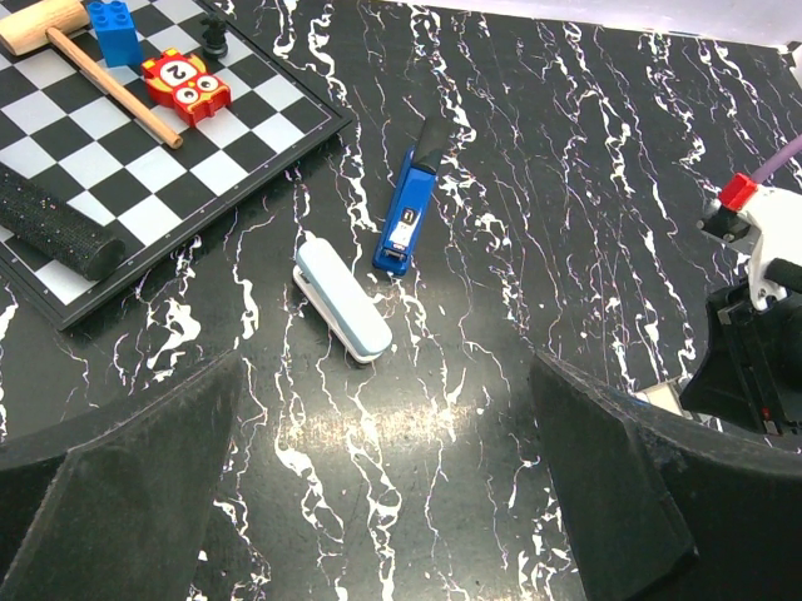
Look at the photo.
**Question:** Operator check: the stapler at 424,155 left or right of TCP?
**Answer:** Right

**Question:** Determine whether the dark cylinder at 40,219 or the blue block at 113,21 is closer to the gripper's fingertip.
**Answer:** The dark cylinder

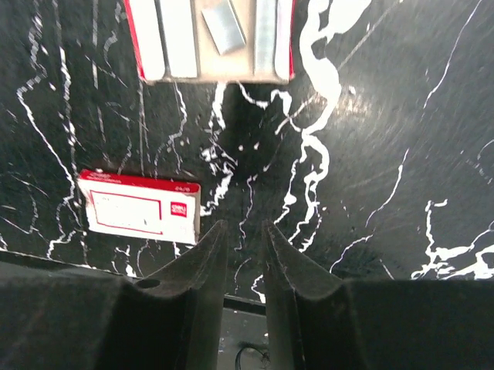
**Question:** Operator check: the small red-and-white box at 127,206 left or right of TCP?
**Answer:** Left

